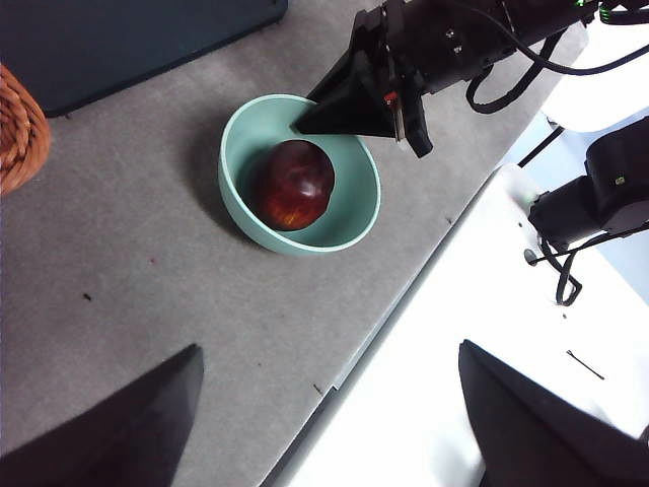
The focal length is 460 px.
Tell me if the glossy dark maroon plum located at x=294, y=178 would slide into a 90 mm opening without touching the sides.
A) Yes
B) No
A) Yes
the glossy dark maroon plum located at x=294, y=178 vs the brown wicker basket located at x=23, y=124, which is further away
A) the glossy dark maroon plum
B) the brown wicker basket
A) the glossy dark maroon plum
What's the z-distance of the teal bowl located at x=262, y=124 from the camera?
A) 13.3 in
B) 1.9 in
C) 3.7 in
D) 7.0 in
A) 13.3 in
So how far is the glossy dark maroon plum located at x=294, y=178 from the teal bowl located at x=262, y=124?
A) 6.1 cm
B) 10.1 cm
A) 6.1 cm
